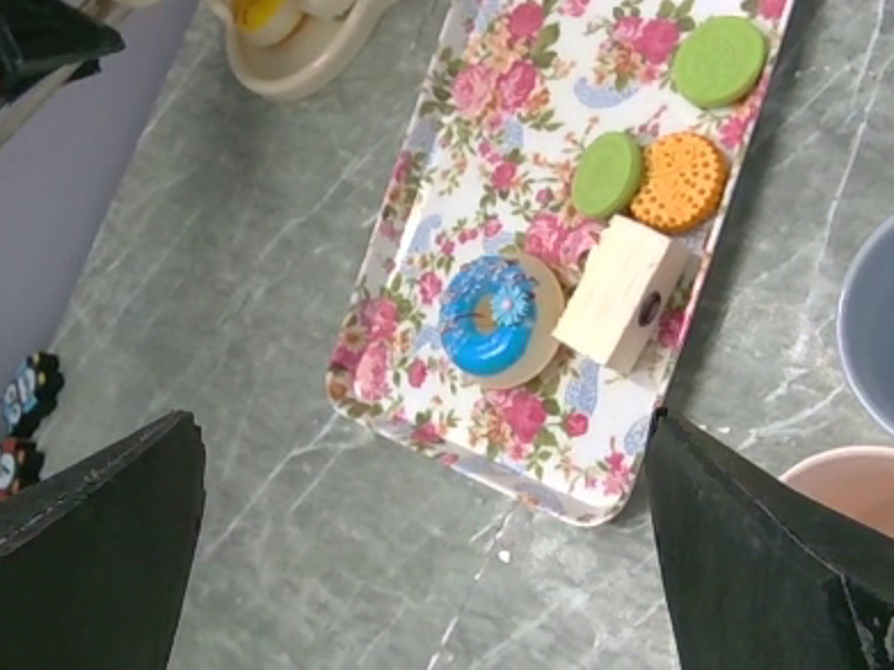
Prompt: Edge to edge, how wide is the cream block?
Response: ~1.6 in

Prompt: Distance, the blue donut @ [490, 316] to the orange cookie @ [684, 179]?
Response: ~4.5 in

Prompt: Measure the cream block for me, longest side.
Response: ~2.6 in

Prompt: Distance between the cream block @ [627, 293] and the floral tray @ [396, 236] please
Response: ~7.2 in

